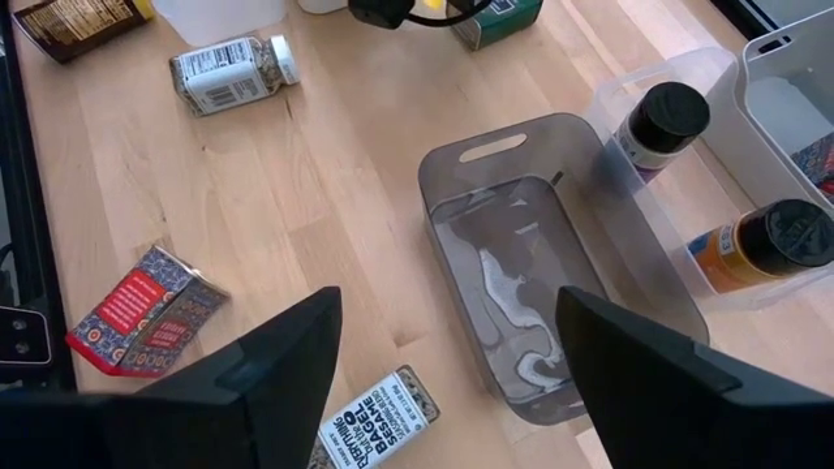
The horizontal direction the grey tray at (540, 228) must move in the image to reach the red paprika box at (132, 336) is left.
Relative to the black lid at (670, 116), the grey tray at (540, 228) is on the left in the image.
Vertical direction in the photo, the black lid to the grey tray at (540, 228): down.
In image terms, the vertical direction the red paprika box at (132, 336) must move to reach the black lid is up.
